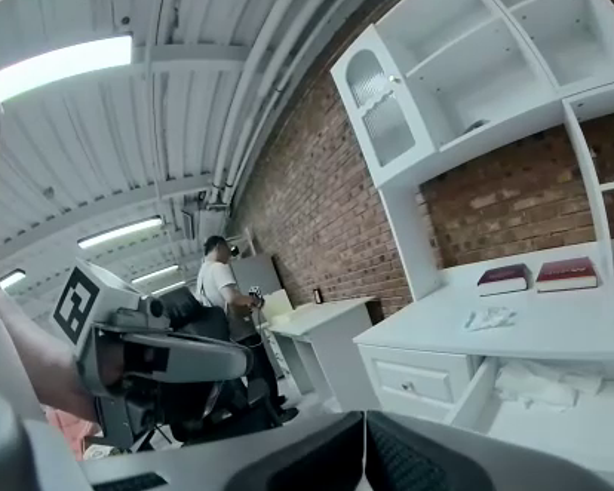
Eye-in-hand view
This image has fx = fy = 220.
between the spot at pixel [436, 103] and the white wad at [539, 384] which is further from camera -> The spot at pixel [436, 103], I'd say.
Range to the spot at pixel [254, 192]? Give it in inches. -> Approximately 118.8 in.
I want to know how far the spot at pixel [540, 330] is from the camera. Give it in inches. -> About 10.4 in from the camera.
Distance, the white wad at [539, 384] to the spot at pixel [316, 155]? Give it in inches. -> That's roughly 73.2 in.
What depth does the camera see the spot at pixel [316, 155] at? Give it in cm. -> Its depth is about 177.5 cm.
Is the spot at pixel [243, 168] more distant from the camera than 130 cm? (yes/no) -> Yes.
